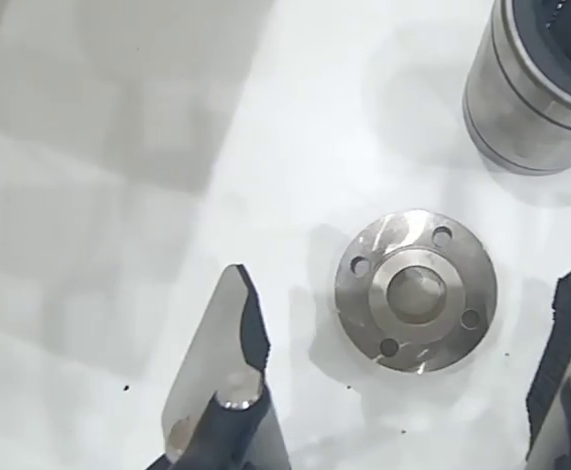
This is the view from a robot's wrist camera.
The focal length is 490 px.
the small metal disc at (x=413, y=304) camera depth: 164 millimeters
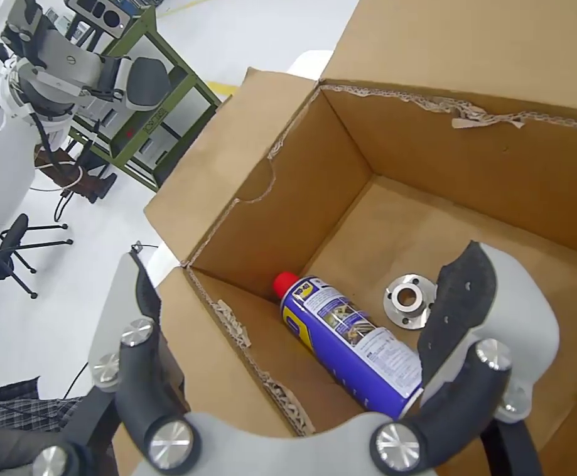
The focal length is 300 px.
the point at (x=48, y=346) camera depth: 2067 millimeters
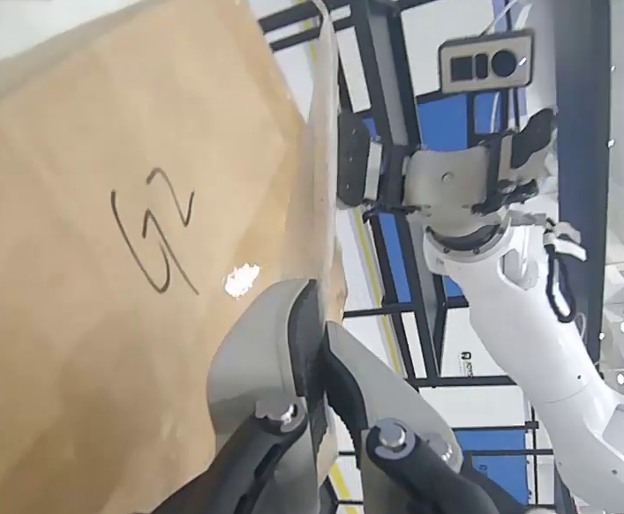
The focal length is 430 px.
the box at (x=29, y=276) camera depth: 110 millimeters
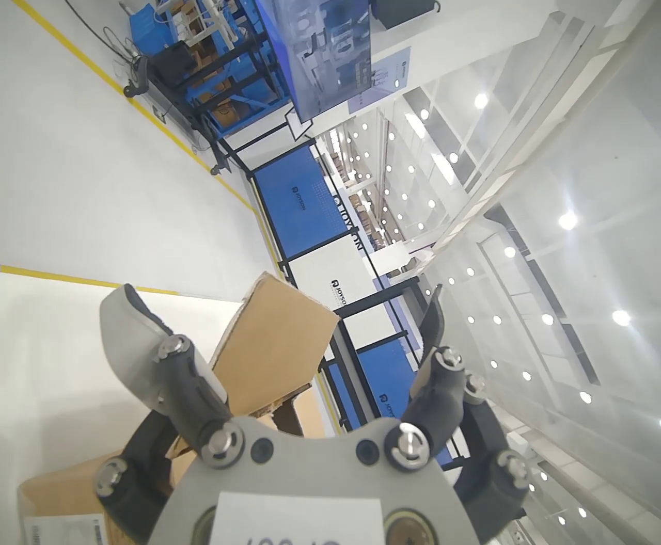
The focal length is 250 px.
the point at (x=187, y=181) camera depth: 1969 millimeters
